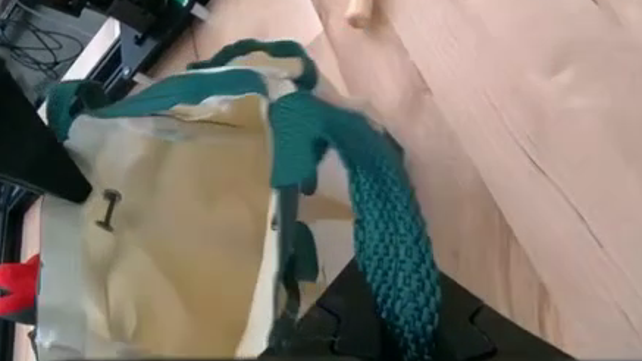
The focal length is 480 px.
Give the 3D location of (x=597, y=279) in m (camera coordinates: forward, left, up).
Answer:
(0.199, -0.120, -0.043)

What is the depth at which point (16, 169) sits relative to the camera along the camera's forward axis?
242 mm

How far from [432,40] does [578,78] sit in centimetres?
9.6

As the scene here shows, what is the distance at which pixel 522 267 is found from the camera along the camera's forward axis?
0.221 m

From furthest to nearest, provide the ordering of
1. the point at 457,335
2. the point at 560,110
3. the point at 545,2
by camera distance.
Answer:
the point at 545,2
the point at 560,110
the point at 457,335

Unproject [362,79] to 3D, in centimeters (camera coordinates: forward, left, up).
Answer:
(32.6, -2.8, 6.9)

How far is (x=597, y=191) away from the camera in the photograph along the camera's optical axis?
20.9cm

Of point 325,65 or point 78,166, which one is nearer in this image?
point 78,166

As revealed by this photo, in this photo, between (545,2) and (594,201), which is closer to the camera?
(594,201)

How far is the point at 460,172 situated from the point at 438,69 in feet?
0.230

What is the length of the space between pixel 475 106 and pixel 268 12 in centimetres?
23.6

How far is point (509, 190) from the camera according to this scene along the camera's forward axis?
0.236 meters

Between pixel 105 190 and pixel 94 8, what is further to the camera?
pixel 94 8

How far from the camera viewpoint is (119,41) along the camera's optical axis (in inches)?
22.75

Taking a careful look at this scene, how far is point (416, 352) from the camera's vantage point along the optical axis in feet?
0.240

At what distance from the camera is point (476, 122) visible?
0.259 m

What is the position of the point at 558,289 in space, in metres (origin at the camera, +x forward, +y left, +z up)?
(0.208, -0.107, -0.049)

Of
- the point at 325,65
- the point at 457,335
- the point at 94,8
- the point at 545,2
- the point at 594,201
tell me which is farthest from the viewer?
the point at 94,8

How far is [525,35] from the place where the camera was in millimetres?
255

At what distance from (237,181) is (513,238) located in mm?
135

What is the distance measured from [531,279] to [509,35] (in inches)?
5.34

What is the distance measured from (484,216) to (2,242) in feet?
2.170

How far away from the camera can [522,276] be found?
220mm
